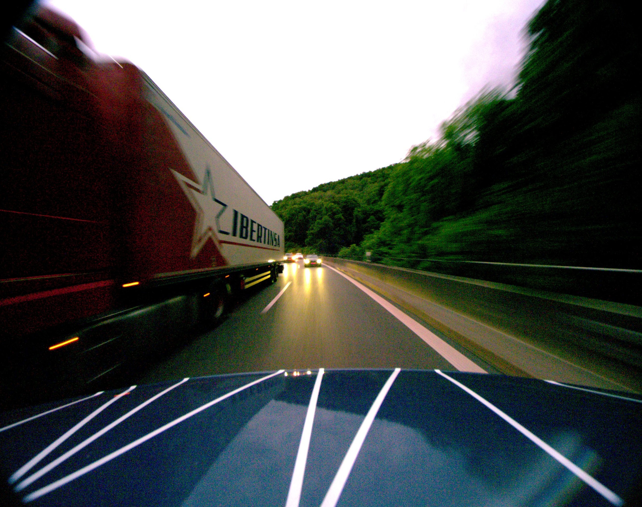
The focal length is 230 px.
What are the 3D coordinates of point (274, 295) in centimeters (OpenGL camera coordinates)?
(-196, -161, -917)

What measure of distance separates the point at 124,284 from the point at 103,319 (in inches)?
22.5

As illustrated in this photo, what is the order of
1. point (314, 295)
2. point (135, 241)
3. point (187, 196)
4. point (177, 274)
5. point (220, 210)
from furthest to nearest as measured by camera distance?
point (314, 295), point (220, 210), point (187, 196), point (177, 274), point (135, 241)

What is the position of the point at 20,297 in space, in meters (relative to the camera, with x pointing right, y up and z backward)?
(-2.32, -0.32, -1.73)

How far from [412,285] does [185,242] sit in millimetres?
6148

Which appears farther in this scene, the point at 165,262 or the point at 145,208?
the point at 165,262

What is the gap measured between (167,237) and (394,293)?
23.4 feet

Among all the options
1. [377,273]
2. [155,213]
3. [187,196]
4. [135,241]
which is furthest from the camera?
[377,273]

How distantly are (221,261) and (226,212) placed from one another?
1274 mm

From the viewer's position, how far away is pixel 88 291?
2.23 metres

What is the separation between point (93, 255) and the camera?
2.27 m

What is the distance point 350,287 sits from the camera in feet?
34.9

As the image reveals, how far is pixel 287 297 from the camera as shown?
28.4ft

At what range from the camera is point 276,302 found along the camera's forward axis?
313 inches

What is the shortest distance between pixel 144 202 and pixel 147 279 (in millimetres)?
1014

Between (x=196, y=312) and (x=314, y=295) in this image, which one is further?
(x=314, y=295)

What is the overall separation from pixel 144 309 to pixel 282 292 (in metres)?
6.41

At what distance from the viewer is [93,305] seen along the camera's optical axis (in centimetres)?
227

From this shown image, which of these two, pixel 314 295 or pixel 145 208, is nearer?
pixel 145 208

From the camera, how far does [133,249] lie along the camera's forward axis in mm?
2843

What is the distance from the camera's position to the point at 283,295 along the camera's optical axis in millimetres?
9180

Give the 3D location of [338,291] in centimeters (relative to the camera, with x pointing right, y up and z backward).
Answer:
(71, -151, -968)

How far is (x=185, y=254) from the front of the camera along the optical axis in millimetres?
3827
